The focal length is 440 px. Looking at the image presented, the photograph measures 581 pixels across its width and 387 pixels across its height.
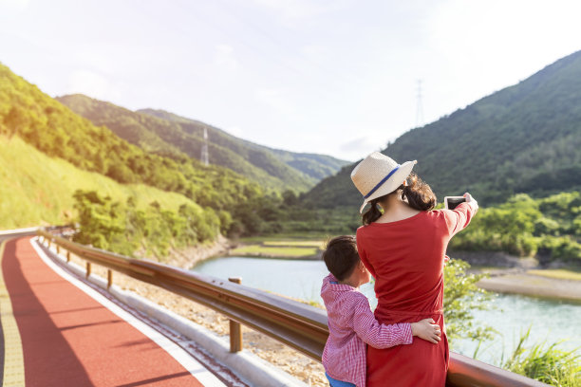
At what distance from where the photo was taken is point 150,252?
193 ft

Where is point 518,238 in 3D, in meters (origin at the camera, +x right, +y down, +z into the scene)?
(35.50, 7.01, 68.00)

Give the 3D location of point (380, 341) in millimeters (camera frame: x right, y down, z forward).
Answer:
(367, 608, 1790)

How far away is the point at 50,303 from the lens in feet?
25.0

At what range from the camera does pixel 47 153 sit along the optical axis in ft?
214

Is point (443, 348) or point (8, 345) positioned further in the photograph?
point (8, 345)

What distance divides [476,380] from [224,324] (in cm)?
562

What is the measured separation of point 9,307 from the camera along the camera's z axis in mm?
7219

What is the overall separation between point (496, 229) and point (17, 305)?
73.9 meters

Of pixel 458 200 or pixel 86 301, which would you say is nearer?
pixel 458 200

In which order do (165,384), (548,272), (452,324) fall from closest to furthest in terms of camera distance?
1. (165,384)
2. (452,324)
3. (548,272)

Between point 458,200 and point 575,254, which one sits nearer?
point 458,200

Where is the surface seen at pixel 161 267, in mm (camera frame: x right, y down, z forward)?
(-1704, 987, 5793)

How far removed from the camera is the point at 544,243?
2719 inches

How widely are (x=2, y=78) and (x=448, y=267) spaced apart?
88974mm

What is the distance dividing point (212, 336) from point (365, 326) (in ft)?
11.1

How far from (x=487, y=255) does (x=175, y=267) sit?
70.9 m

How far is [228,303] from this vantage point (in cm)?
421

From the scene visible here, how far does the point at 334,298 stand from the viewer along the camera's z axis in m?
2.05

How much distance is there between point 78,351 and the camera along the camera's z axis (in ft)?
16.0

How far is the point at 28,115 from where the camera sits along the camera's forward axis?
62969 mm

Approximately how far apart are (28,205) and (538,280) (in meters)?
62.3

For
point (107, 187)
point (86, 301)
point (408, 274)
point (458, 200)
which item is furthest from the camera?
point (107, 187)
